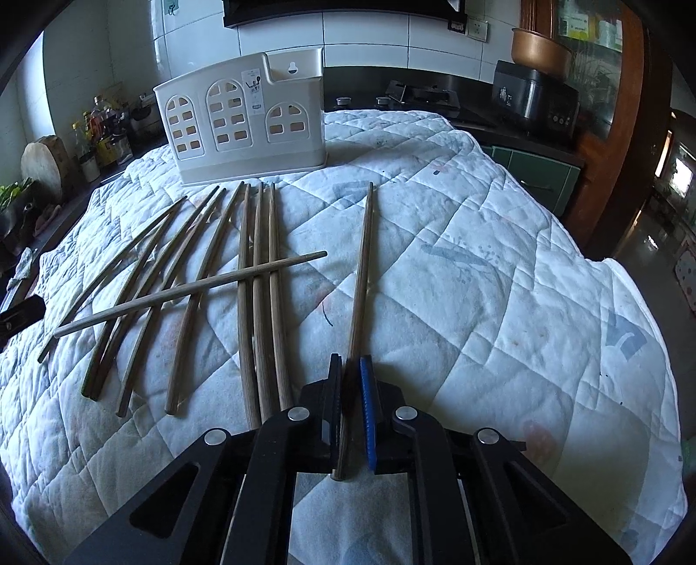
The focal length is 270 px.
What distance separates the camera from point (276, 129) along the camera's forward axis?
234 millimetres

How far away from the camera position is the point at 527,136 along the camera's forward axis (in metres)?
0.56

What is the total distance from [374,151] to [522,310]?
0.869 ft

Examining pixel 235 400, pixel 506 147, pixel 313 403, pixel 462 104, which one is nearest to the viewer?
pixel 313 403

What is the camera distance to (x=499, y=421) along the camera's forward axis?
10.5 centimetres

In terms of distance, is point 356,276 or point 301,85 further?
point 301,85

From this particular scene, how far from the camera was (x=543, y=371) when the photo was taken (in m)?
0.12

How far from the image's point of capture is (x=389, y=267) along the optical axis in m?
0.17

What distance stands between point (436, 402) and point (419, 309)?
0.06m

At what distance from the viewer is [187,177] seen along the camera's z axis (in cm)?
26.9

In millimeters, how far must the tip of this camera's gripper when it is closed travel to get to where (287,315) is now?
48

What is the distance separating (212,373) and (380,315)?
0.10 metres

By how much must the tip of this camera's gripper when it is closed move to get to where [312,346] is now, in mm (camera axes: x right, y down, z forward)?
(-19, -10, 8)

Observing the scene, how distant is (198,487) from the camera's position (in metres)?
0.04

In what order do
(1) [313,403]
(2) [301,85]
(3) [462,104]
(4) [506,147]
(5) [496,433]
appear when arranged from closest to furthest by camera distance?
(5) [496,433] < (1) [313,403] < (2) [301,85] < (4) [506,147] < (3) [462,104]

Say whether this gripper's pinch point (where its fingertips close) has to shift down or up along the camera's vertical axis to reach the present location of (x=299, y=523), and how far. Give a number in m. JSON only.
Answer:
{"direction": "down", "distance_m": 0.059}

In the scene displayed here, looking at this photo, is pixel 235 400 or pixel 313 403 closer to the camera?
pixel 313 403

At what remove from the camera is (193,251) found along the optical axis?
190 millimetres

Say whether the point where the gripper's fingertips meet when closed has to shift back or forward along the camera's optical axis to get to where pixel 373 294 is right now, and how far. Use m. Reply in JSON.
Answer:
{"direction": "forward", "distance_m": 0.029}

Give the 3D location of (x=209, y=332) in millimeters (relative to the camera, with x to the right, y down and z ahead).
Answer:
(-82, 22, 143)

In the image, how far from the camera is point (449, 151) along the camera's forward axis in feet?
1.04

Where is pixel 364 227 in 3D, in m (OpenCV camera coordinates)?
(0.013, -0.051, 0.196)

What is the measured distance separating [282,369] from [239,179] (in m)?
0.24

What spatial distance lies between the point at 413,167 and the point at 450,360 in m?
0.23

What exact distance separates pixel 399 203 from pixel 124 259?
0.882 ft

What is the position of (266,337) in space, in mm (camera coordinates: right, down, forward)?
(-43, 22, 137)

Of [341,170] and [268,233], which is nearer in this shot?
[268,233]
